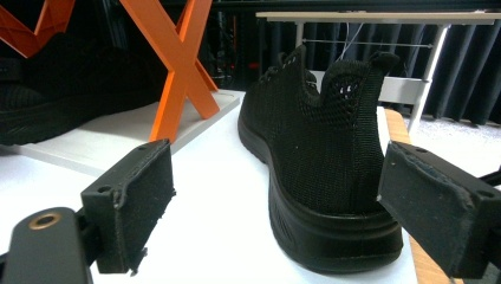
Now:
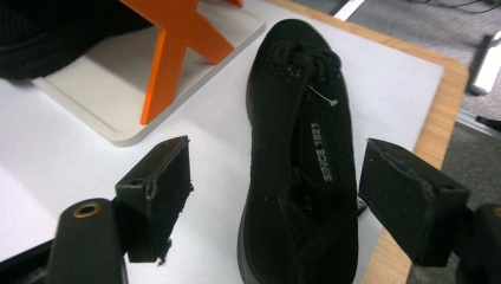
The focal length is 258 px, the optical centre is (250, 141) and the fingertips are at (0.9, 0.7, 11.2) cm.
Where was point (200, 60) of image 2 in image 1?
[193, 117]
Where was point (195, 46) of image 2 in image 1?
[192, 97]
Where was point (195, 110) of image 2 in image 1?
[194, 150]
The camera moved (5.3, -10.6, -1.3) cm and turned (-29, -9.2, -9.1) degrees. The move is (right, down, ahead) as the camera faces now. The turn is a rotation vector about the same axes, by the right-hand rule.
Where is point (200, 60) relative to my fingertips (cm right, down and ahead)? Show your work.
Same point in image 1: (193, 117)
Lens distortion: small
With the camera's turn undone = (193, 117) rotated by (29, 9.2, 9.1) degrees = (246, -40)
Shift in y = -40 - 60 = -100 px
Pixels from centre = -40 - 141 = -181 px
Depth = (focal length * move down - pixels from centre * move ahead) / shift = (258 * (-10.6) - (-181) * (-1.3)) / (-100) = (-2734.8 - 235.3) / (-100) = -2970.1 / (-100) = 29.7 cm
Right of the camera = (x - centre x) * depth / focal length = (200 - 250) * 29.7 / 258 = -5.8 cm
Down from the camera = (y - centre y) * depth / focal length = (60 - 141) * 29.7 / 258 = -9.3 cm
Offset = (right, down, depth) - fingertips = (-5.8, -9.3, 29.7) - (0.9, 0.7, 11.2) = (-6.7, -10.0, 18.5) cm
Between the fingers? no
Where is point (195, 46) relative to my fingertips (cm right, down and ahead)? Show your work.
Same point in image 1: (192, 97)
Lens distortion: small
With the camera's turn undone = (192, 97) rotated by (29, 9.2, 9.1) degrees = (247, -70)
Shift in y = -70 - 46 = -116 px
Pixels from centre = -70 - 141 = -211 px
Depth = (focal length * move down - pixels from centre * move ahead) / shift = (258 * (-10.6) - (-211) * (-1.3)) / (-116) = (-2734.8 - 274.3) / (-116) = -3009.1 / (-116) = 25.9 cm
Right of the camera = (x - centre x) * depth / focal length = (195 - 250) * 25.9 / 258 = -5.5 cm
Down from the camera = (y - centre y) * depth / focal length = (46 - 141) * 25.9 / 258 = -9.5 cm
Offset = (right, down, depth) - fingertips = (-5.5, -9.5, 25.9) - (0.9, 0.7, 11.2) = (-6.4, -10.2, 14.7) cm
Between the fingers? no
